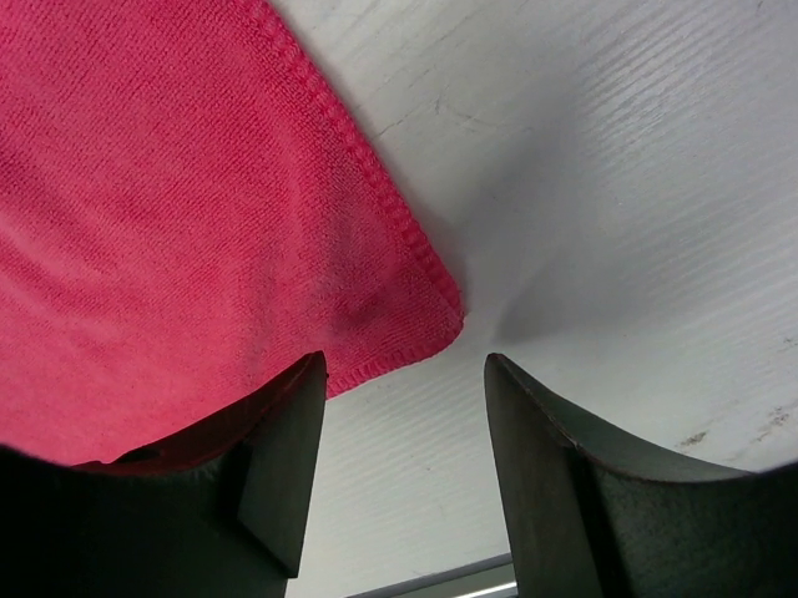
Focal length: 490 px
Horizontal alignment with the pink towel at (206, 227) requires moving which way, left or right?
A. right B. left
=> B.
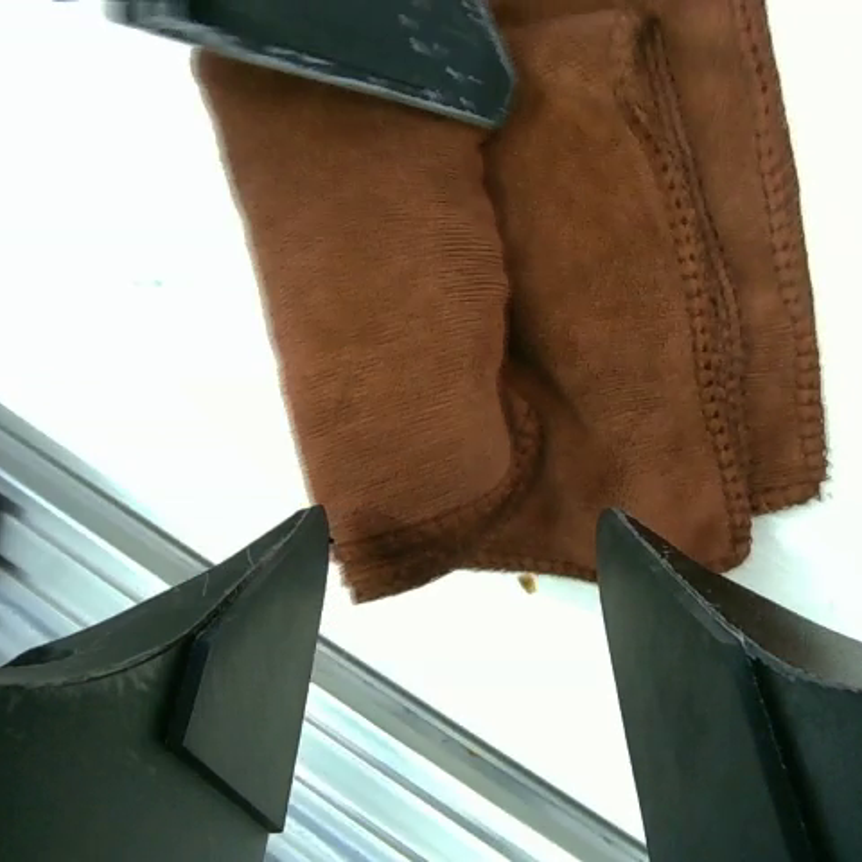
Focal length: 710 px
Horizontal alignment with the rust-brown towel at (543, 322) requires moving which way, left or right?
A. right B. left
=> A.
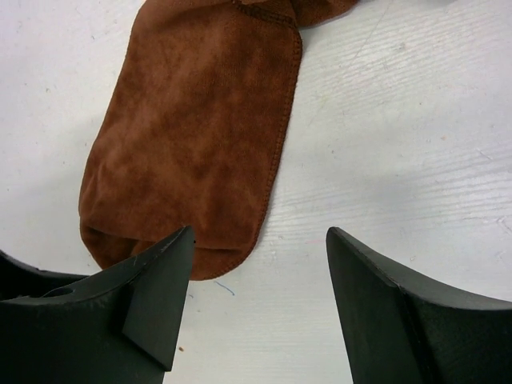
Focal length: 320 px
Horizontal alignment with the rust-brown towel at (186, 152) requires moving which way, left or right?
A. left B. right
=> A.
